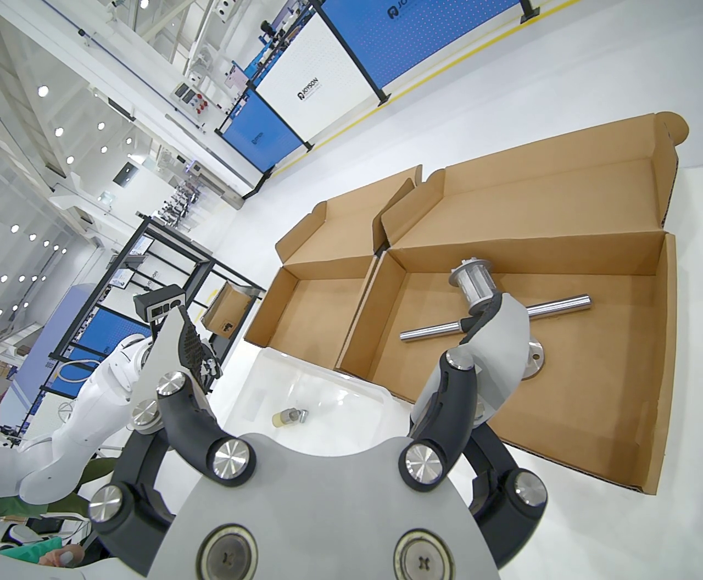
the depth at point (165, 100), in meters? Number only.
2.837

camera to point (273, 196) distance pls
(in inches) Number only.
142.4

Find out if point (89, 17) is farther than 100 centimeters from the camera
yes

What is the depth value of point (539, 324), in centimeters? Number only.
30.6

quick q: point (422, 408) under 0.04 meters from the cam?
no

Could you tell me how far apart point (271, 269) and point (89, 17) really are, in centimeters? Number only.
319.6

